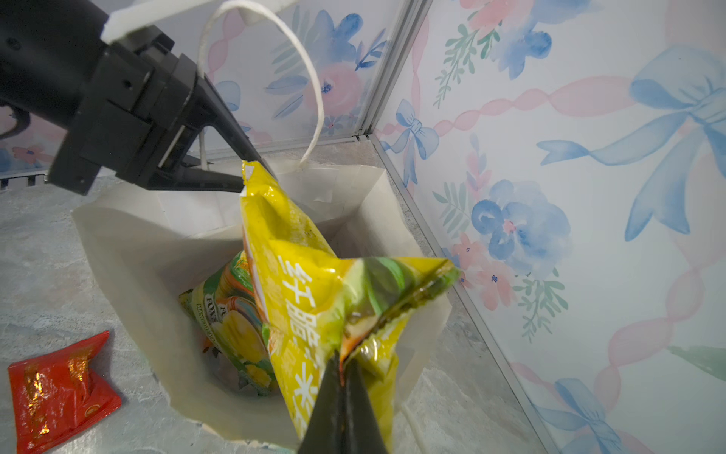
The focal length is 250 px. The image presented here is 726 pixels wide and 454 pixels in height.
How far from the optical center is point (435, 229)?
572mm

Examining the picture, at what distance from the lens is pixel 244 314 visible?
0.23 metres

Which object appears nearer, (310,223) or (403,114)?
(310,223)

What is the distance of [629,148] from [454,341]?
1.139 ft

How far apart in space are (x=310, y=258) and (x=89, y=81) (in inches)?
5.00

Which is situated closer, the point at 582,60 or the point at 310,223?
the point at 310,223

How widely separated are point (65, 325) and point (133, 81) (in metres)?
0.38

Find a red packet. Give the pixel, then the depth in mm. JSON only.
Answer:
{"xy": [59, 392], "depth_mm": 278}

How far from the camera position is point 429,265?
8.5cm

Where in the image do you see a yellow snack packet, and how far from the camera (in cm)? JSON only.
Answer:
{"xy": [299, 299], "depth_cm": 9.0}

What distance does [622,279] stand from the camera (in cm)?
32.4

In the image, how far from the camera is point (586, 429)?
1.293 ft

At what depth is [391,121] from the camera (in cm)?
62.0

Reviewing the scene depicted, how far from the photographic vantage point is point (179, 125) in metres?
0.14

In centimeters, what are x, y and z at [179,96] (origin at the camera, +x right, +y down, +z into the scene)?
(-7.9, -5.9, 12.2)

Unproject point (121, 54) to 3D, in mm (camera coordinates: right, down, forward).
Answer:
(-88, -65, 101)

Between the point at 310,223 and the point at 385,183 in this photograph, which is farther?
the point at 385,183

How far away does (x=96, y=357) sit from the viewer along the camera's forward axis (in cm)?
31.5

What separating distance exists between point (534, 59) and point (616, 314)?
13.42 inches
